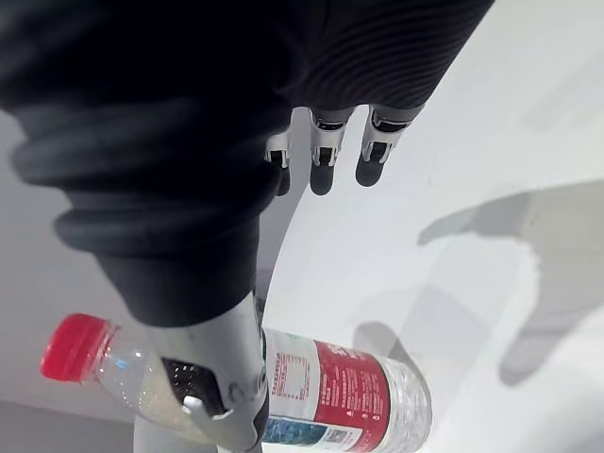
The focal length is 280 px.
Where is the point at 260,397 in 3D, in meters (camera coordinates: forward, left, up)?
(0.087, 0.010, -0.049)

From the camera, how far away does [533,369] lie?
0.121 metres

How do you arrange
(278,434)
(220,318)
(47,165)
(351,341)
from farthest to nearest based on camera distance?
(351,341) → (278,434) → (220,318) → (47,165)

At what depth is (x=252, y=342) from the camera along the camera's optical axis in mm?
76

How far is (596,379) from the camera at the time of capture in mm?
100

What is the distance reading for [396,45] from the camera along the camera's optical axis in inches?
2.20

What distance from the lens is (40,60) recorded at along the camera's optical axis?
0.035 m

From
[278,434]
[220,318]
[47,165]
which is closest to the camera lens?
[47,165]

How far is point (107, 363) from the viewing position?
143mm

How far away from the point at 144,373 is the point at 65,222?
0.384 ft

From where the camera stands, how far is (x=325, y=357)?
17.2 cm

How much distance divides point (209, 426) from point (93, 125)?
81 millimetres

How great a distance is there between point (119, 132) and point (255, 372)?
68 mm

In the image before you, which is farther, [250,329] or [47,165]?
[250,329]

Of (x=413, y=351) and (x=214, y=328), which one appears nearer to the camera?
(x=214, y=328)

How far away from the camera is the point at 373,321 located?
0.765 feet

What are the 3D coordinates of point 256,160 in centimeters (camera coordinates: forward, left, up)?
(5.3, 0.7, 1.4)

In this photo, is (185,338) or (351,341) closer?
(185,338)

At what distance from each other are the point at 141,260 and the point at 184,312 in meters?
0.015

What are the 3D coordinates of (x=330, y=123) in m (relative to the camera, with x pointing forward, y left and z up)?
(0.133, -0.017, 0.053)

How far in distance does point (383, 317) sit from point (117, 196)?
0.211m

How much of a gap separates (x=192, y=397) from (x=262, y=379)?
0.070 ft

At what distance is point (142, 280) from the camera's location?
0.185 ft
